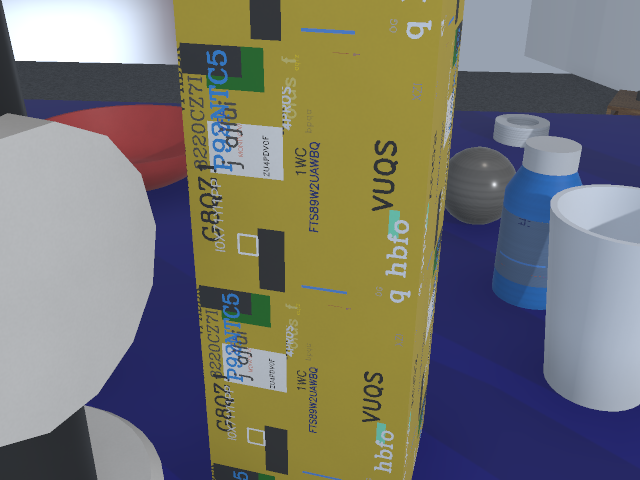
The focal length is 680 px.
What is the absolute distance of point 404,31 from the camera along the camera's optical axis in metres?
0.170

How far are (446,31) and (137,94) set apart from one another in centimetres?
418.6

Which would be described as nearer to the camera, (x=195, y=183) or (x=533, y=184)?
(x=195, y=183)

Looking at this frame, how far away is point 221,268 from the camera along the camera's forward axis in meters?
0.216

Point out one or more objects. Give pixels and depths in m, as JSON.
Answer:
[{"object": "ball", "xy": [477, 185], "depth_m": 0.471}, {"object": "cup", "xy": [594, 297], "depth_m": 0.292}]

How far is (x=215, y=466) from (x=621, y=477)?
0.548 feet

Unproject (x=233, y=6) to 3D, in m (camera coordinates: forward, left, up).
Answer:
(0.179, 0.023, 0.061)

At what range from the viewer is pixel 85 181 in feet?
0.560

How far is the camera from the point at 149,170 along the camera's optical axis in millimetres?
507

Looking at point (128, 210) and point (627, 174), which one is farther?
point (627, 174)

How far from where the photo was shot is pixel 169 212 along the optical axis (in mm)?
521

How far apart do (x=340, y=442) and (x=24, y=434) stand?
10.5 centimetres

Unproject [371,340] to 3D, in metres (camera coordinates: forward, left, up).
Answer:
(0.212, -0.016, -0.031)

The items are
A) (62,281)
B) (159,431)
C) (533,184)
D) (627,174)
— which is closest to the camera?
(62,281)

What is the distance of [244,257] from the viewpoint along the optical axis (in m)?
0.212

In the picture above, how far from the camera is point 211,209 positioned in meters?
0.208

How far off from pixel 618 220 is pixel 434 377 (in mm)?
119

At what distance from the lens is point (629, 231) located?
0.333m
